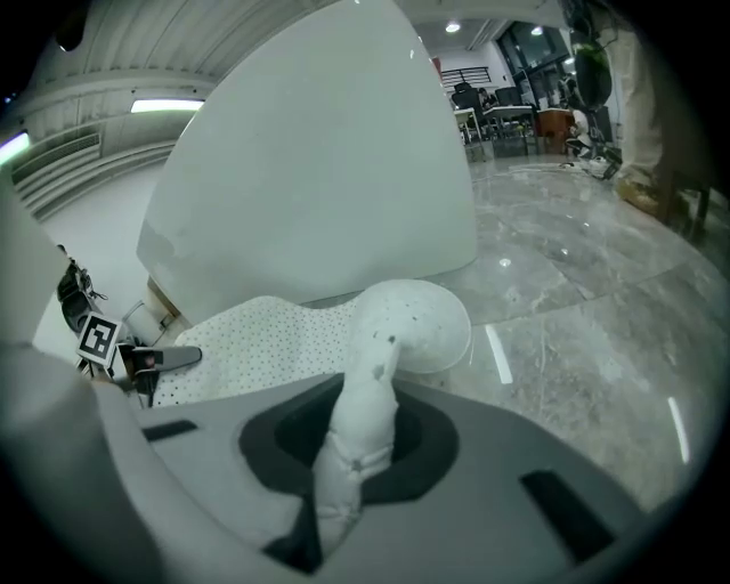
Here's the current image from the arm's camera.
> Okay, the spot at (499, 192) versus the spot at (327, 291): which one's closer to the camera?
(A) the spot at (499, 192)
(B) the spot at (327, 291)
(B)
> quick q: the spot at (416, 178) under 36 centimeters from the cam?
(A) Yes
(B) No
(A)
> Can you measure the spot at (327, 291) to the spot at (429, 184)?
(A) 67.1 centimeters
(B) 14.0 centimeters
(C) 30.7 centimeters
(C)
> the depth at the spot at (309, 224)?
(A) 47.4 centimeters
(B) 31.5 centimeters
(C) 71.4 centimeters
(B)
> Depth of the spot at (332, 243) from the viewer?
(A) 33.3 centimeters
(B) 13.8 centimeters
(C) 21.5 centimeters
(A)
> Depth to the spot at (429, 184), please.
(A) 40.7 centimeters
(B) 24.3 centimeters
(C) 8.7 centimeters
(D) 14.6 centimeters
(B)
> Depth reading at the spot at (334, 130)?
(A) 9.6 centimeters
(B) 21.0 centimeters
(B)
